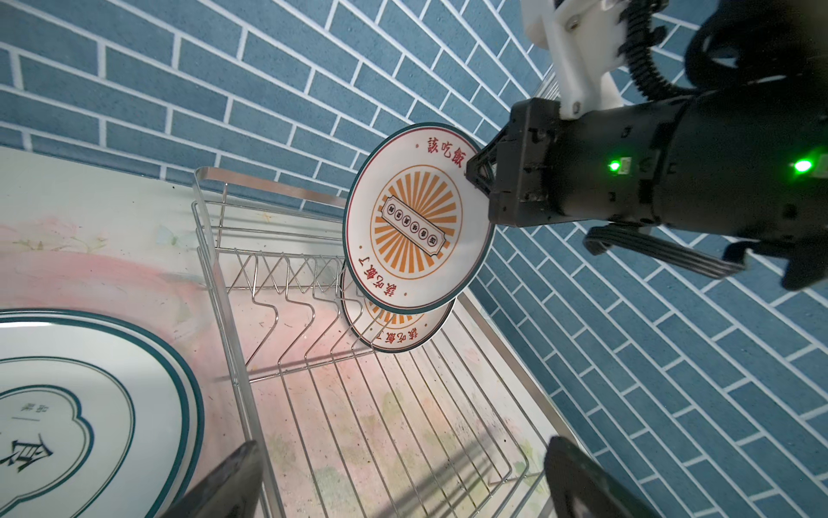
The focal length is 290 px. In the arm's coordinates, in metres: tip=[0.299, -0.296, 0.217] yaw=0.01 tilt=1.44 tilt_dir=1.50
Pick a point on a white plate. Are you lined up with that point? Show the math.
White plate: pixel (389, 331)
Where the gripper would land, going straight down: below the image
Error right in the image ~ 0.078 m
Error up in the image ~ 0.224 m
Image right, in the arm's axes = (cos(yaw), sin(yaw)) = (cos(0.01), sin(0.01)) = (1.000, 0.010)
Image up, in the arm's axes = (-sin(yaw), cos(yaw)) = (-0.010, 1.000)
Move = error right * image right + error up * image up = 0.078 * (1.000, 0.010) + 0.224 * (-0.010, 1.000) = (0.076, 0.225) m
Target = tip + move = (0.299, -0.296) + (0.076, 0.225) = (0.375, -0.071) m
Length of the move = sqrt(0.076**2 + 0.225**2) = 0.237 m
Lined up (within 0.02 m)? 0.237 >= 0.02, so no
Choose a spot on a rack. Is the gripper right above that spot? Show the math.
Rack: pixel (403, 434)
Where the gripper would land, going straight down: below the image
Error right in the image ~ 0.134 m
Error up in the image ~ 0.140 m
Image right, in the arm's axes = (cos(yaw), sin(yaw)) = (cos(0.01), sin(0.01)) = (1.000, 0.010)
Image up, in the arm's axes = (-sin(yaw), cos(yaw)) = (-0.010, 1.000)
Move = error right * image right + error up * image up = 0.134 * (1.000, 0.010) + 0.140 * (-0.010, 1.000) = (0.133, 0.141) m
Target = tip + move = (0.299, -0.296) + (0.133, 0.141) = (0.432, -0.155) m
Length of the move = sqrt(0.133**2 + 0.141**2) = 0.194 m
Lined up (within 0.02 m)? 0.194 >= 0.02, so no
